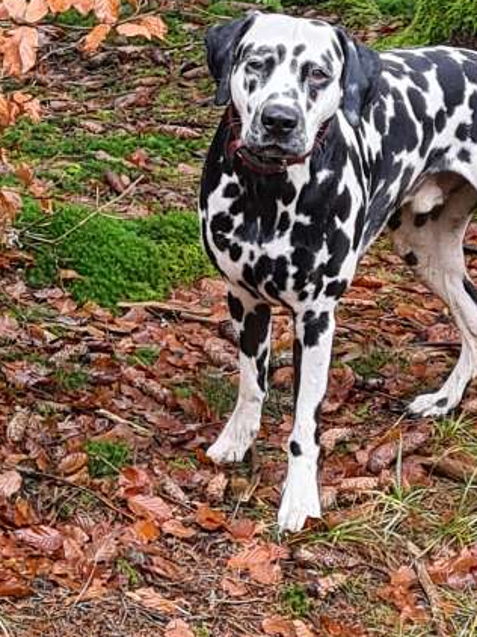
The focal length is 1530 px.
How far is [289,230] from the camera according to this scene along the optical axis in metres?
5.12

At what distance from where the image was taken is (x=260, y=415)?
5.65m

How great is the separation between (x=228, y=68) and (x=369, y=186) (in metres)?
0.72

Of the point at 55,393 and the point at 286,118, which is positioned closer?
the point at 286,118

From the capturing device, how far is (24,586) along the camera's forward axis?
477 cm

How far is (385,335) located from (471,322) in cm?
67

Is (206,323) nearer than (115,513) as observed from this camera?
No

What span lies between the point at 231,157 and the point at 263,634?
5.15 ft

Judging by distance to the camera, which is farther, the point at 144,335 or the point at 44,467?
the point at 144,335

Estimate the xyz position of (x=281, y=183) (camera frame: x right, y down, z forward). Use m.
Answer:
(0.14, -0.45, 5.08)

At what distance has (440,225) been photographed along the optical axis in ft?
20.3

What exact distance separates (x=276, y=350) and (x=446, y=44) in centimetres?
215

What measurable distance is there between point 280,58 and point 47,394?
1.70 m

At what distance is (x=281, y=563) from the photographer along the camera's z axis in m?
5.08

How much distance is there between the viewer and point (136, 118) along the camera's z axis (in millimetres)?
8300

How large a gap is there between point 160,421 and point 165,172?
83.7 inches

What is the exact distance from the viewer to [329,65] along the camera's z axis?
4.89 m

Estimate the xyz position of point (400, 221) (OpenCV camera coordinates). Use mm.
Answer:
(656, -394, 6142)

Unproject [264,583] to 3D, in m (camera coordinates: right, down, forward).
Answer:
(0.09, 0.86, 4.99)

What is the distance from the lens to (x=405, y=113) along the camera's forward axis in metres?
5.56

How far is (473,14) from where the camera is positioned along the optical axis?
7.55m
